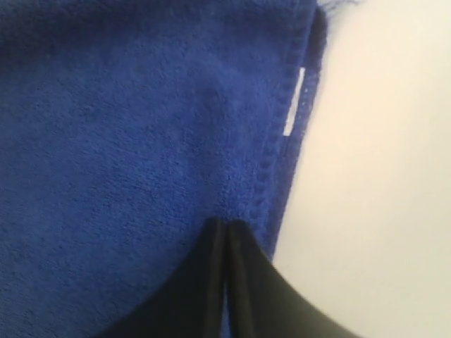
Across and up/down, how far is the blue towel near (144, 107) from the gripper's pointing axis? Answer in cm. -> left by 3 cm; up by 4 cm
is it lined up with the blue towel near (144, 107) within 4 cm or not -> nope
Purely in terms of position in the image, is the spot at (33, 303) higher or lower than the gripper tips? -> lower
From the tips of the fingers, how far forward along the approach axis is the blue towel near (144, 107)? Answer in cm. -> approx. 3 cm
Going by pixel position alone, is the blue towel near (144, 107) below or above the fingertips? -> above
